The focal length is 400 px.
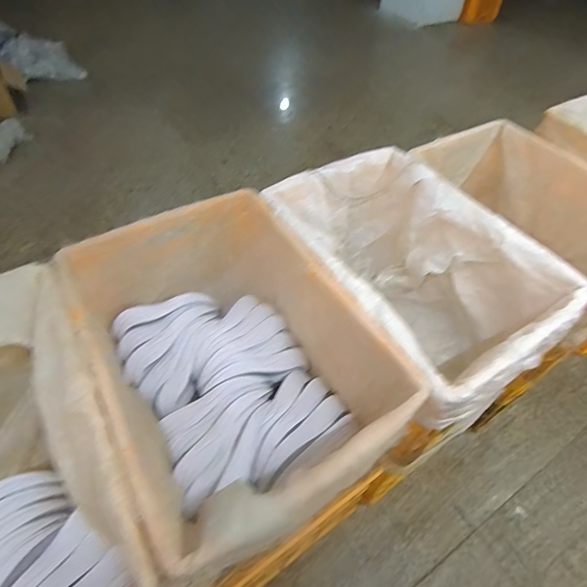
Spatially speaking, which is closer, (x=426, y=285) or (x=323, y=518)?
(x=323, y=518)

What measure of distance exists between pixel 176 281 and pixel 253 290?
220 millimetres

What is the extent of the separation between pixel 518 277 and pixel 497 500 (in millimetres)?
815

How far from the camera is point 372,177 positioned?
45.18 inches

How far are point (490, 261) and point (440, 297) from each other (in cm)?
20.6

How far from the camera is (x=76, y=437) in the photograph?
0.693 m

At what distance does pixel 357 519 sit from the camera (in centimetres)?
128.3

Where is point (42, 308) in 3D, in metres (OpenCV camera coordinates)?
(-0.470, 0.026, 0.784)

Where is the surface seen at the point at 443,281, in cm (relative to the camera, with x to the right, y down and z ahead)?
(43.5, -3.5, 112.9)

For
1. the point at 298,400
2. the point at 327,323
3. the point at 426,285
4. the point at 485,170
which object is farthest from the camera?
the point at 485,170

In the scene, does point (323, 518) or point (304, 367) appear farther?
point (304, 367)

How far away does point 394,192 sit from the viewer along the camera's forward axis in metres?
1.185

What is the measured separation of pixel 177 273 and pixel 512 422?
131.4 cm

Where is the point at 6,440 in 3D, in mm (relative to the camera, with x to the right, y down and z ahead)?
(-636, 324, 952)

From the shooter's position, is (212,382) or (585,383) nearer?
(212,382)

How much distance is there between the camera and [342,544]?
124.7cm

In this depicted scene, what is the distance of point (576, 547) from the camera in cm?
125.1

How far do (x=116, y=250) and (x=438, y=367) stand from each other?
0.921m

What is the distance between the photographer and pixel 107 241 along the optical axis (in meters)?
0.899

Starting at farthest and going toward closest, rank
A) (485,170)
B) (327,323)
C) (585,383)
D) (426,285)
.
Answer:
(585,383) > (485,170) > (426,285) > (327,323)

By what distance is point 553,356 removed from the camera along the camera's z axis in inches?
41.83

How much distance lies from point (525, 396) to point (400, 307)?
732 millimetres

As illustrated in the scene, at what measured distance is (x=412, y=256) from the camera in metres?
1.195
